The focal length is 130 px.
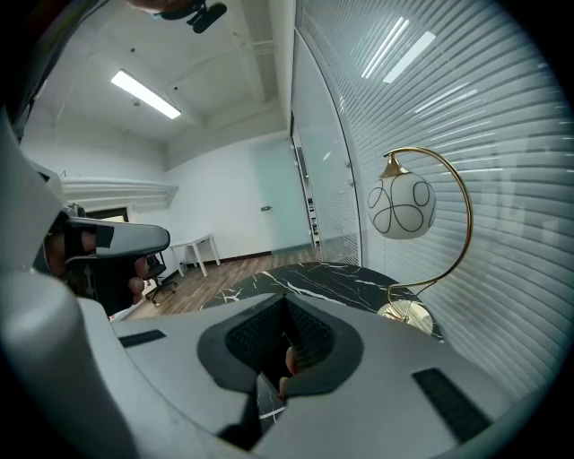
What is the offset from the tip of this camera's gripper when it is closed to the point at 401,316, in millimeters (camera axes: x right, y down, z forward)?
(288, 167, 134)

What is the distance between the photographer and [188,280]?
2.332 meters

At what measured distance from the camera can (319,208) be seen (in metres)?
1.484

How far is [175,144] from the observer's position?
2.437 meters

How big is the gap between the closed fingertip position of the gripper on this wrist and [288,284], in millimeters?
498

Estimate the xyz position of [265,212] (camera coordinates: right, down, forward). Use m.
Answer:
(-0.447, -0.334, 2.708)

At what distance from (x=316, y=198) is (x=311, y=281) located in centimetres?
116.5

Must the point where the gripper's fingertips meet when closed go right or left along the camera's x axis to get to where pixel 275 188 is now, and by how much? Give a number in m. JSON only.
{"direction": "left", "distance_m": 0.234}

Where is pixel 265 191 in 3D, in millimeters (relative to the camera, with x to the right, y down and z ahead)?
(-438, -737, 2617)

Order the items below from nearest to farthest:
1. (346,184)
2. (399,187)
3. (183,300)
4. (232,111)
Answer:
(399,187) → (346,184) → (183,300) → (232,111)

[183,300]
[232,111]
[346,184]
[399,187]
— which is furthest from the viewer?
[232,111]

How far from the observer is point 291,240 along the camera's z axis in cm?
283.9

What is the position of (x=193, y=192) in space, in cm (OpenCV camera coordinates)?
(-213.7, -81.8, 264.2)

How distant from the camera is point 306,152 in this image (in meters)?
1.465

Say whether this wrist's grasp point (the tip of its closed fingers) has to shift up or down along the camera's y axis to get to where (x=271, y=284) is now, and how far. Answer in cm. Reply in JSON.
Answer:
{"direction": "down", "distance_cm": 20.4}

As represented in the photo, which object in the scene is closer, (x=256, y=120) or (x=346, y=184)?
(x=346, y=184)

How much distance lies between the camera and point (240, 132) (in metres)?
2.415

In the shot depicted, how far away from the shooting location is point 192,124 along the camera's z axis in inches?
79.49

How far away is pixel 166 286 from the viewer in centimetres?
207.8

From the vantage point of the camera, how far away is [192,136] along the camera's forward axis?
2409mm

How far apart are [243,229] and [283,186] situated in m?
1.218

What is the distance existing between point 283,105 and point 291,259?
283.9 cm

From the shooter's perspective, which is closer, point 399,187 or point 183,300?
point 399,187

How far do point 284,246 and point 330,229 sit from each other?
1.716 meters

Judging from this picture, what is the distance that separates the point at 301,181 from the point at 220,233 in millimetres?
2075

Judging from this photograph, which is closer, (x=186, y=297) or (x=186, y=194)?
(x=186, y=297)

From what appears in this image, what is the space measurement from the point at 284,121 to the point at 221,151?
1.442m
